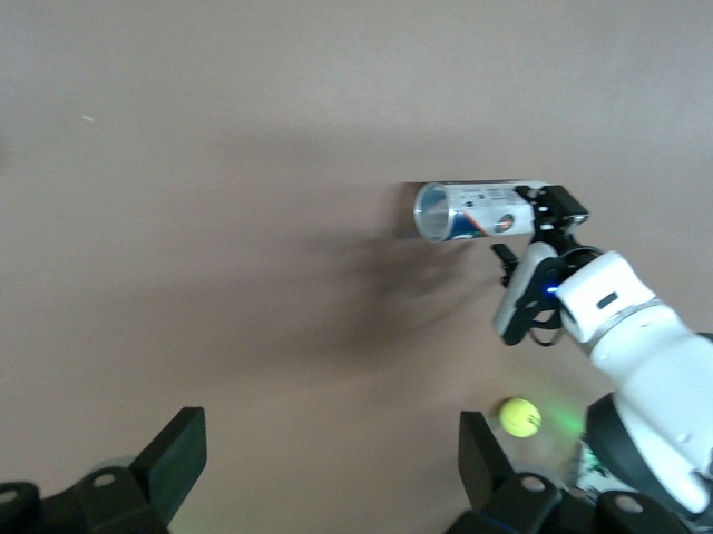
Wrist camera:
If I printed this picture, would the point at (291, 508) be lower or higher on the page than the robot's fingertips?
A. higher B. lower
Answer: B.
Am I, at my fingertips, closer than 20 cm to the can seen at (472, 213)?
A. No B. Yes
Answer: A.
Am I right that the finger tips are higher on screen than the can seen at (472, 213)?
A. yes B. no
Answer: B.
